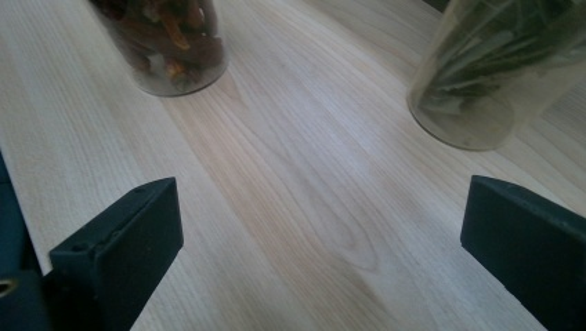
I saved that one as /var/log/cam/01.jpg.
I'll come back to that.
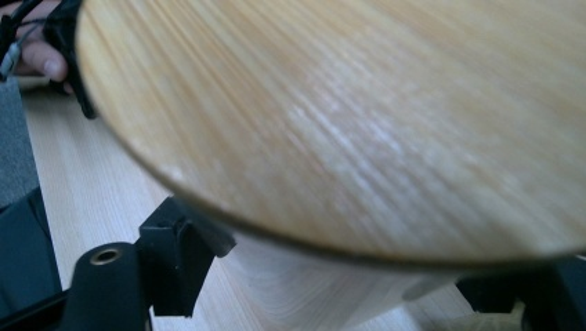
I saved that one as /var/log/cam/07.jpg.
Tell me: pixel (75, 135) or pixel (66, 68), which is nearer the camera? Pixel (66, 68)
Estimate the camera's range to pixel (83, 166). 287 mm
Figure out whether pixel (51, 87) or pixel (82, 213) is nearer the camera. Pixel (82, 213)
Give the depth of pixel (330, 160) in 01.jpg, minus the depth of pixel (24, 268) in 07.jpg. -117 mm
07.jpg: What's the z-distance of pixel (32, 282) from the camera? 272 mm
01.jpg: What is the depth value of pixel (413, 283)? 131 mm
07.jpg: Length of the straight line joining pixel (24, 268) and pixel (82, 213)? 86 mm
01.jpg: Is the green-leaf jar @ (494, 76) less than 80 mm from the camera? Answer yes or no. No
